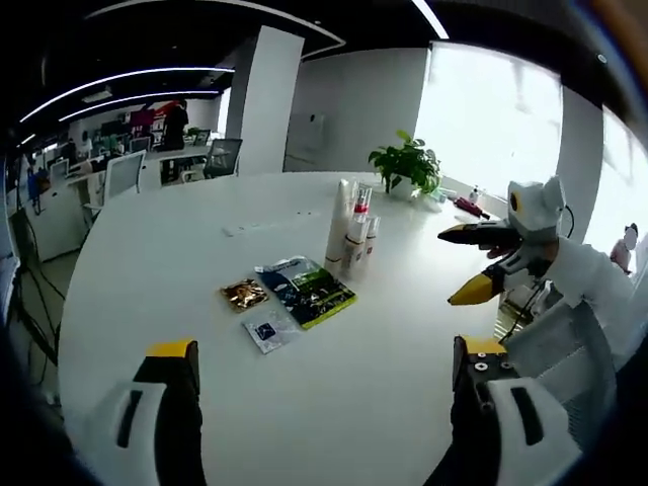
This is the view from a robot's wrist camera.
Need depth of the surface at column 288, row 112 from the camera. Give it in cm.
261.5 cm
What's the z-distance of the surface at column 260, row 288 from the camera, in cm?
34.5 cm
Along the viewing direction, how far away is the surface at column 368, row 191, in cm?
39.3 cm
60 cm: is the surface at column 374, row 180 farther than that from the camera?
Yep
